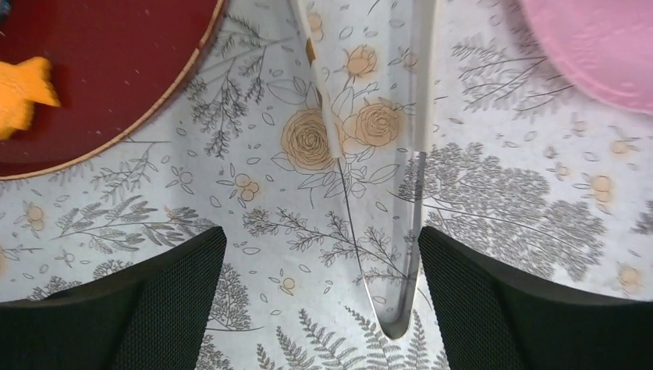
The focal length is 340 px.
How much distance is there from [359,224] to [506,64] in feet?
0.43

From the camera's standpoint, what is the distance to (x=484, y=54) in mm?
202

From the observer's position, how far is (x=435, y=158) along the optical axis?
0.21 meters

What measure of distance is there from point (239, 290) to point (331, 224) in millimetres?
74

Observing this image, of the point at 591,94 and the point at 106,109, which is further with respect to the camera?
the point at 106,109

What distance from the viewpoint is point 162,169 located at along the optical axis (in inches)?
8.51

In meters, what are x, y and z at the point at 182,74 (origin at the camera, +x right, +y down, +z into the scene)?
(-0.079, -0.060, 0.184)

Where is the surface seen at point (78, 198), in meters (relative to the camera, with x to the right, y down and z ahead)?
(-0.164, 0.009, 0.220)

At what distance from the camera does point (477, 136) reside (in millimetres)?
205

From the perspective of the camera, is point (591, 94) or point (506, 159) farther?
point (506, 159)

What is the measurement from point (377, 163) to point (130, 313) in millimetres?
158

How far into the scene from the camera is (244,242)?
0.21 meters

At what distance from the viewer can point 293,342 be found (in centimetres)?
21.7

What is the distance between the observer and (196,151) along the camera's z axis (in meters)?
0.21

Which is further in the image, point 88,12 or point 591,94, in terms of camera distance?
point 88,12

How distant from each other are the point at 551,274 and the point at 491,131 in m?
0.10

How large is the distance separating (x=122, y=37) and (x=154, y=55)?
2.4cm

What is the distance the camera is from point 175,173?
21.6 cm

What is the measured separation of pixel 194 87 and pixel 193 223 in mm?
87

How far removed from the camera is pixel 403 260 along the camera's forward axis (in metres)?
0.21

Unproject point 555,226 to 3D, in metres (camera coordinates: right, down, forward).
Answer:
(0.141, 0.026, 0.204)
